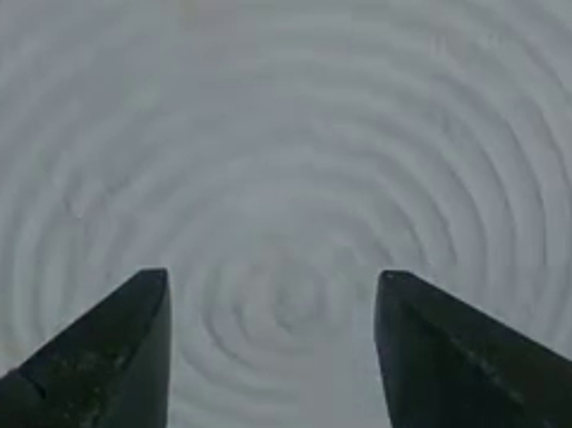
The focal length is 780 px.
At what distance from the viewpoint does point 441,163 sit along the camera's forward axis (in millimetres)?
147

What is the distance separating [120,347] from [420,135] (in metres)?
0.081

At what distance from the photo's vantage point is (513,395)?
0.072 meters

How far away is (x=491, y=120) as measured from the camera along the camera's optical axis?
0.474 feet

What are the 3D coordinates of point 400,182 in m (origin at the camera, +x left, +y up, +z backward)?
(-0.021, 0.006, -0.146)

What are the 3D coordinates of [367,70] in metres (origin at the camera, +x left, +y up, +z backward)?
(-0.014, 0.025, -0.135)

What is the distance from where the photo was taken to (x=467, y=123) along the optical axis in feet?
0.472

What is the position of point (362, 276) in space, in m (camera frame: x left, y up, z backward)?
(-0.015, -0.012, -0.156)

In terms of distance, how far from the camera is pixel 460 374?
82mm

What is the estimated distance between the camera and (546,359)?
0.265 feet

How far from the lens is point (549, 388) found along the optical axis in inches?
2.93

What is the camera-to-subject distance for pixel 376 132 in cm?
14.1

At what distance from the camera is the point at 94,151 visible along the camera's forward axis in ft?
0.436

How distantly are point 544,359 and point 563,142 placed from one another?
78mm
